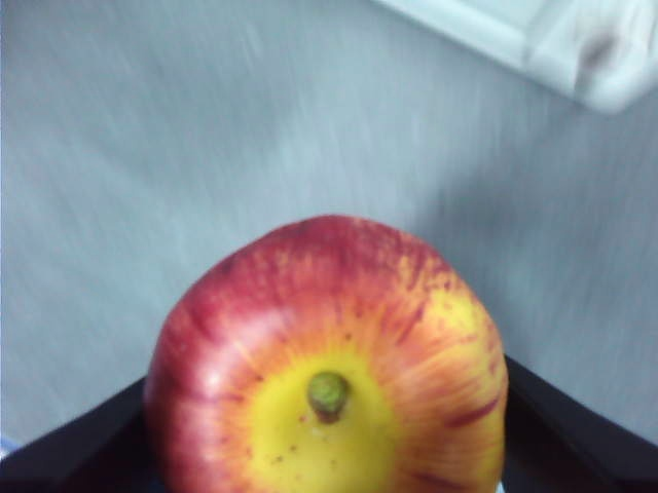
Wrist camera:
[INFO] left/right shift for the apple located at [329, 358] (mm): 2 to the left
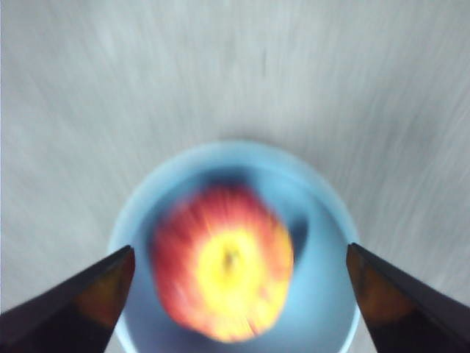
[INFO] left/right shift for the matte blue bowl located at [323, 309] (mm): 44 to the right
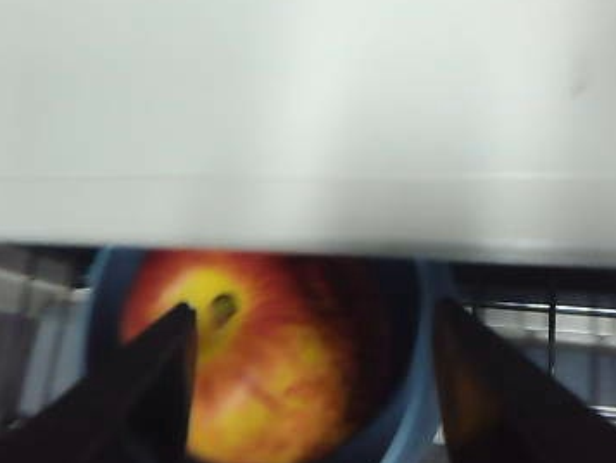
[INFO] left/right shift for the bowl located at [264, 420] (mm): 11 to the left
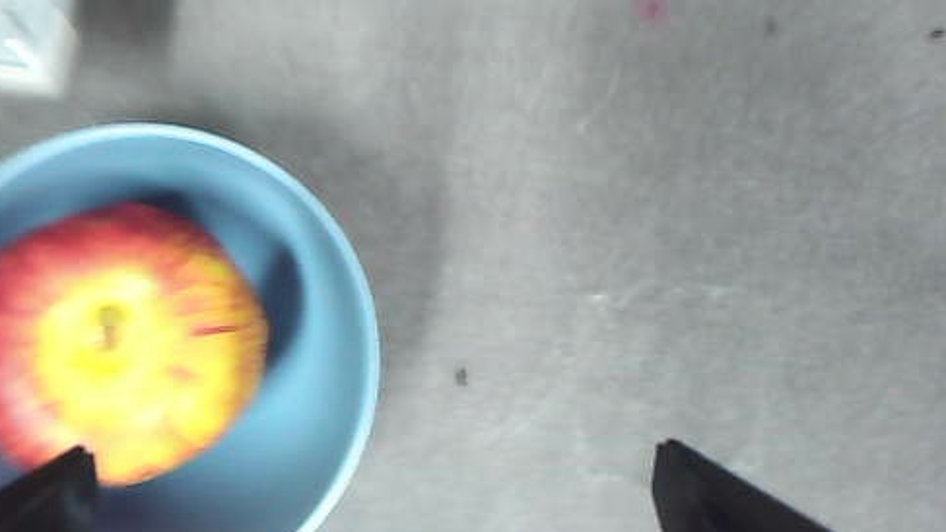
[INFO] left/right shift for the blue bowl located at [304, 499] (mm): 18 to the left
